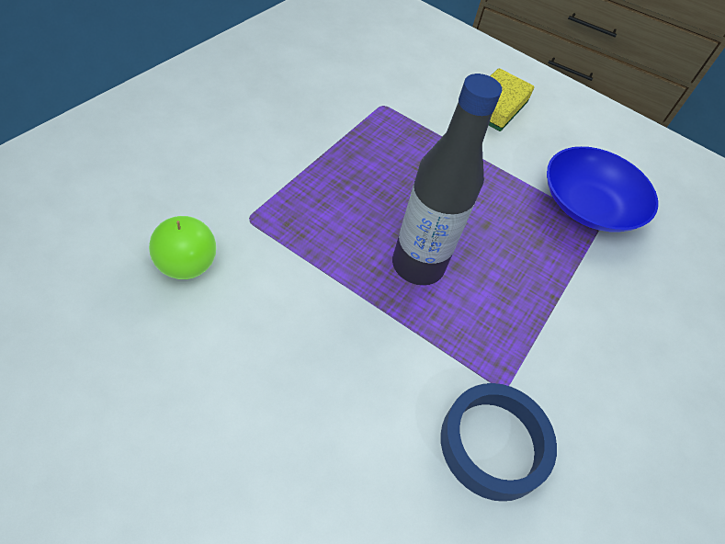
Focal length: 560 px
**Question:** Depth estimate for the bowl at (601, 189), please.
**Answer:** 72.3 centimetres.

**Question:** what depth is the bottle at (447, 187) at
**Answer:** 48.5 centimetres.

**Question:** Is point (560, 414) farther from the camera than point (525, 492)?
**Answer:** Yes.

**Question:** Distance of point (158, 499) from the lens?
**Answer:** 44.6 centimetres.

